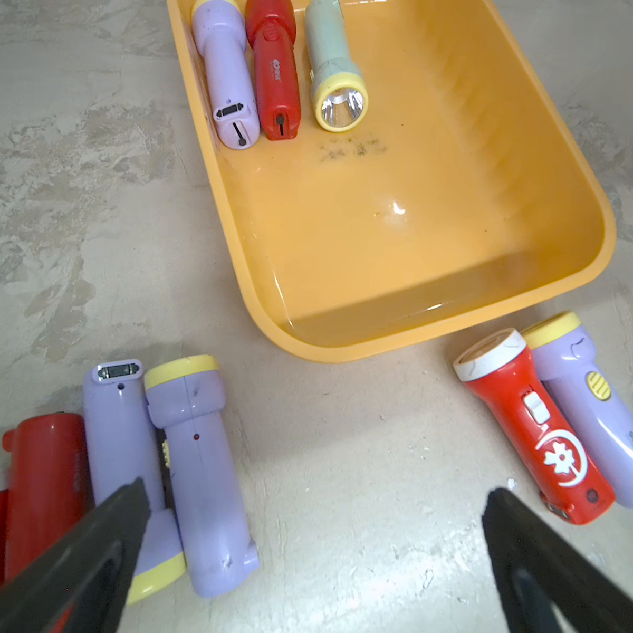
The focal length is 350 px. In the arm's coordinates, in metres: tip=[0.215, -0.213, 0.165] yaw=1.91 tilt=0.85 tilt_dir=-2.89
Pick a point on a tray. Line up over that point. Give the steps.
Tray: at (406, 227)
Going straight down, the gripper lands at: (300, 478)
Offset right in the image ~ 0.085 m
Offset up in the image ~ 0.179 m
Image right, in the arm's axes = (cos(yaw), sin(yaw)) = (cos(1.91), sin(1.91)) = (-0.333, 0.943)
Image up, in the arm's axes = (-sin(yaw), cos(yaw)) = (-0.943, -0.333)
Move = offset right * image right + offset up * image up = 0.085 * (-0.333, 0.943) + 0.179 * (-0.943, -0.333) = (-0.197, 0.021) m
New position = tip + move = (0.215, -0.213) + (-0.197, 0.021) = (0.018, -0.192) m
Length of the move = sqrt((-0.197)**2 + 0.021**2) = 0.198 m
Lined up before moving (within 0.02 m)? 0.198 >= 0.02, so no
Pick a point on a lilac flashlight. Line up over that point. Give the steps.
Lilac flashlight: at (603, 423)
Going straight down, the gripper lands at: (300, 478)
Offset right in the image ~ 0.193 m
Offset up in the image ~ 0.030 m
Image right, in the arm's axes = (cos(yaw), sin(yaw)) = (cos(1.91), sin(1.91)) = (-0.333, 0.943)
Image up, in the arm's axes = (-sin(yaw), cos(yaw)) = (-0.943, -0.333)
Move = offset right * image right + offset up * image up = 0.193 * (-0.333, 0.943) + 0.030 * (-0.943, -0.333) = (-0.093, 0.172) m
New position = tip + move = (0.215, -0.213) + (-0.093, 0.172) = (0.122, -0.041) m
Length of the move = sqrt((-0.093)**2 + 0.172**2) = 0.196 m
Lined up before moving (within 0.02 m)? 0.196 >= 0.02, so no
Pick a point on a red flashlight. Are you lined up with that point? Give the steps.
Red flashlight: at (283, 82)
Going straight down, the gripper lands at: (300, 478)
Offset right in the image ~ -0.020 m
Offset up in the image ~ 0.276 m
Image right, in the arm's axes = (cos(yaw), sin(yaw)) = (cos(1.91), sin(1.91)) = (-0.333, 0.943)
Image up, in the arm's axes = (-sin(yaw), cos(yaw)) = (-0.943, -0.333)
Move = offset right * image right + offset up * image up = -0.020 * (-0.333, 0.943) + 0.276 * (-0.943, -0.333) = (-0.254, -0.111) m
New position = tip + move = (0.215, -0.213) + (-0.254, -0.111) = (-0.039, -0.324) m
Length of the move = sqrt((-0.254)**2 + (-0.111)**2) = 0.277 m
Lined up (within 0.02 m)? 0.277 >= 0.02, so no
